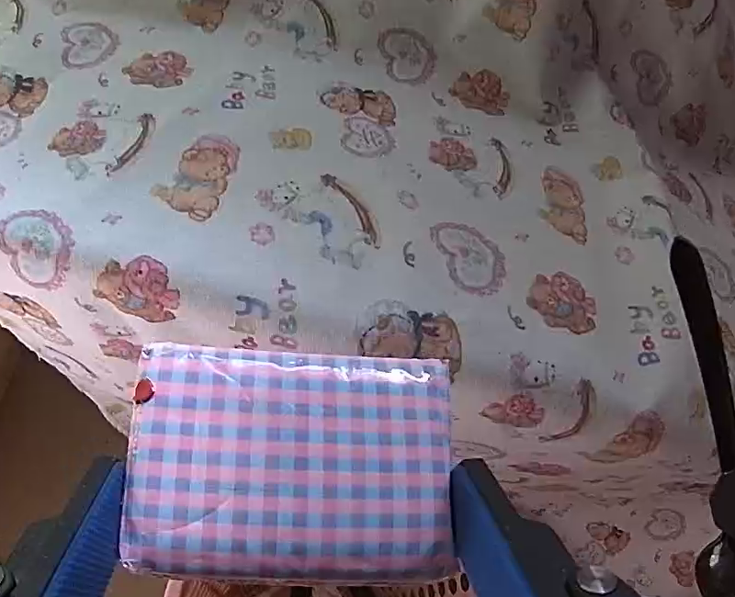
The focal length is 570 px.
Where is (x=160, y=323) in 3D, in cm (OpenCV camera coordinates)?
(-7.6, 0.9, 19.8)

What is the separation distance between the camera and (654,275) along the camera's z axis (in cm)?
24.0

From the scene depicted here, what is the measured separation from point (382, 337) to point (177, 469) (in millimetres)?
101

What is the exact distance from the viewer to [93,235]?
18.5 centimetres

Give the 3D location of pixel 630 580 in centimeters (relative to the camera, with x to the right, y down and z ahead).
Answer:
(21.5, 21.4, 37.0)

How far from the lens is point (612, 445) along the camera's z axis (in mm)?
217

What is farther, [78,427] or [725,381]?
[78,427]

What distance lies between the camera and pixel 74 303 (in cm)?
19.4

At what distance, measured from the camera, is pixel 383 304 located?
200 mm

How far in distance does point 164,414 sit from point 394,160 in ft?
0.556

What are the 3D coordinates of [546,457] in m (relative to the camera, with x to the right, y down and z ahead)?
(0.087, 0.074, 0.253)

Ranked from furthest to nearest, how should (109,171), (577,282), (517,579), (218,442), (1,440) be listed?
(1,440) → (577,282) → (109,171) → (218,442) → (517,579)

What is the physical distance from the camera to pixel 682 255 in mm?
122

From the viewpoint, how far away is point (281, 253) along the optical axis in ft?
0.660

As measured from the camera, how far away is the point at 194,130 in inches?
8.93

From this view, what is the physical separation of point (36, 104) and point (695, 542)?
488 millimetres

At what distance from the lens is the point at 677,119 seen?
12.40 inches

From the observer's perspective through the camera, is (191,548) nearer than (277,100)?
Yes

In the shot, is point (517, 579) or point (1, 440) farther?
point (1, 440)

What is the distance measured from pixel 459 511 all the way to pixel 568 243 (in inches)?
6.71

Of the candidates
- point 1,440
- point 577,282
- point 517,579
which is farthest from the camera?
point 1,440

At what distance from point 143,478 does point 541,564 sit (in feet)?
0.253

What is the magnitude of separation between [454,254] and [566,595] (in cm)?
16.1
